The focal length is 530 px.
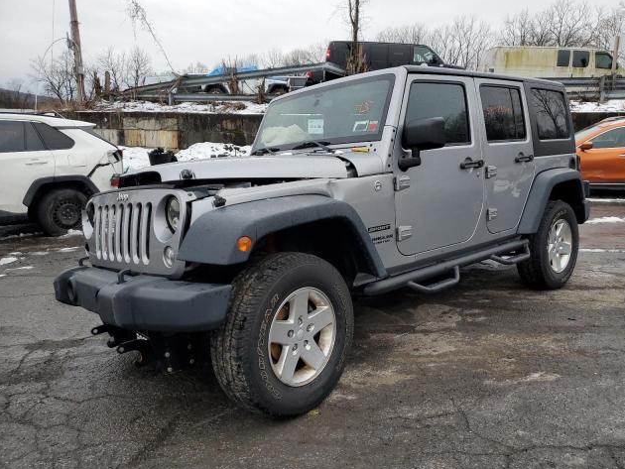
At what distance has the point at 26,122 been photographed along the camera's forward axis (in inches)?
308

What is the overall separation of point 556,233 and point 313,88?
8.70 feet

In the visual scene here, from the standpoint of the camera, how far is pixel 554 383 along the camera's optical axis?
121 inches

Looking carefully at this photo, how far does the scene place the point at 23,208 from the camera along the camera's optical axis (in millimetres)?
7672

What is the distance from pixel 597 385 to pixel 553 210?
2.14 metres

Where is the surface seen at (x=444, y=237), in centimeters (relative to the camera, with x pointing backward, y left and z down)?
(-374, -94, 2)

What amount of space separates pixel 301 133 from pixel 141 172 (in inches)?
50.2

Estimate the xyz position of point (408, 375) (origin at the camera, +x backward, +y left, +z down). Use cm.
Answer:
(-325, -59, 86)

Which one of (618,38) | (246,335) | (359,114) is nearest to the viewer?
(246,335)

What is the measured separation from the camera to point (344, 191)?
303 cm

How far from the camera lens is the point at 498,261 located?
4.35 m

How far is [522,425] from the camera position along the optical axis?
262 centimetres

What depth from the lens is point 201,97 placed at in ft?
55.0

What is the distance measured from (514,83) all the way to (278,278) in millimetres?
3198

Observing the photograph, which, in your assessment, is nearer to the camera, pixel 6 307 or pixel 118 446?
pixel 118 446

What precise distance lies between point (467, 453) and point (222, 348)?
1.21 m

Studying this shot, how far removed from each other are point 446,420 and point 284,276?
3.66 ft

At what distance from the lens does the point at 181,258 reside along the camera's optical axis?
2412 millimetres

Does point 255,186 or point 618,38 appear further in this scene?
point 618,38

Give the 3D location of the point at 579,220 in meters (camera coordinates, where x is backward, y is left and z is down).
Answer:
(-5.32, -2.69, -0.14)

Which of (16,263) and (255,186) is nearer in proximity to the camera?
(255,186)

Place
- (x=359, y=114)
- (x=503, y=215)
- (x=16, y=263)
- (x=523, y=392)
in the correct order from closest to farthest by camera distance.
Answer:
1. (x=523, y=392)
2. (x=359, y=114)
3. (x=503, y=215)
4. (x=16, y=263)

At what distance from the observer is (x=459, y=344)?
3.74m
